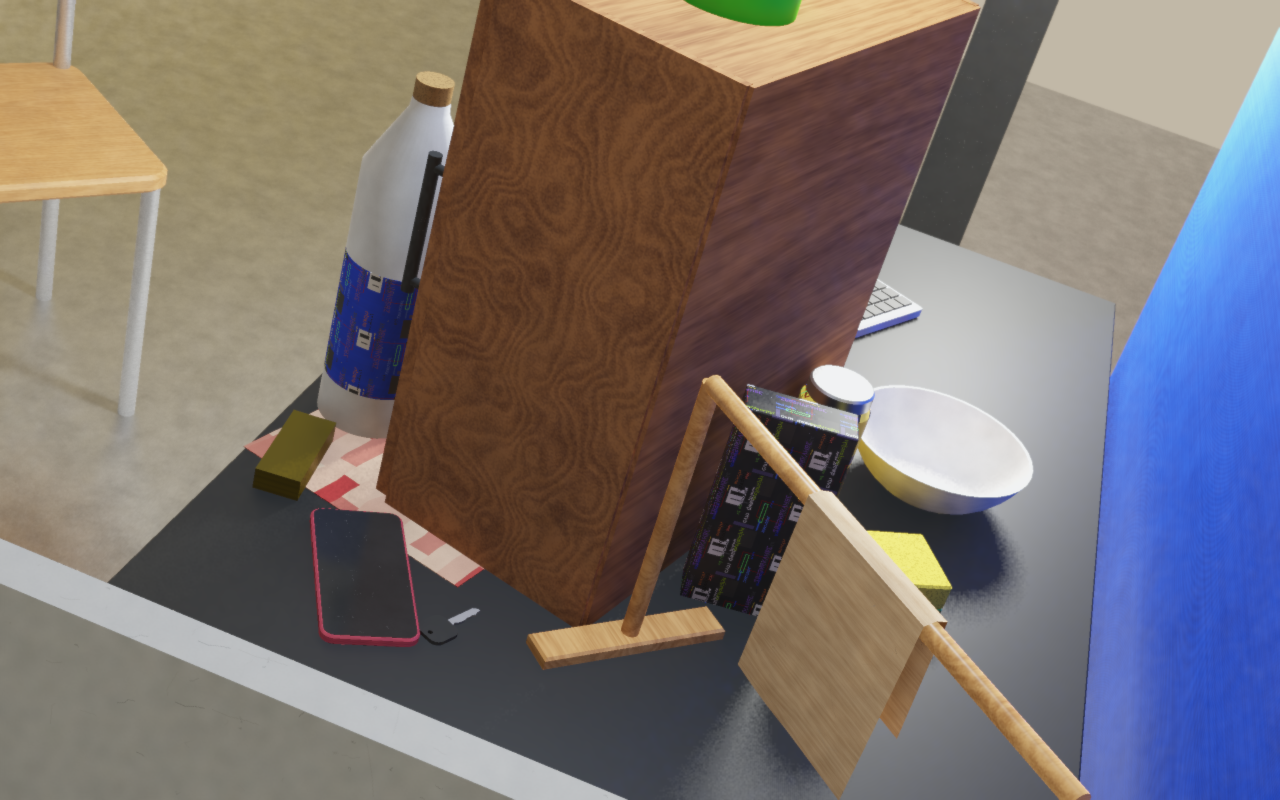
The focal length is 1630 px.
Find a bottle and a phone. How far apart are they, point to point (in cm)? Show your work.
Bottle: at (381, 265), depth ≈ 130.1 cm
Phone: at (362, 579), depth ≈ 121.9 cm
Gap across the image ≈ 24.1 cm
Depth gap = 130.1 - 121.9 = 8.2 cm
Distance = √(gap across the image² + depth gap²) = √(24.1² + 8.2²) = 25.5 cm
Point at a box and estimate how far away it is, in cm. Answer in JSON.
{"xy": [761, 501], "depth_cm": 126.2}
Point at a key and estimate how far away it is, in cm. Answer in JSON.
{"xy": [443, 627], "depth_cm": 120.6}
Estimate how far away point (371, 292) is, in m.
1.315
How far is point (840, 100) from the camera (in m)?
1.151
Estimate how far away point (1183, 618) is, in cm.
127.8
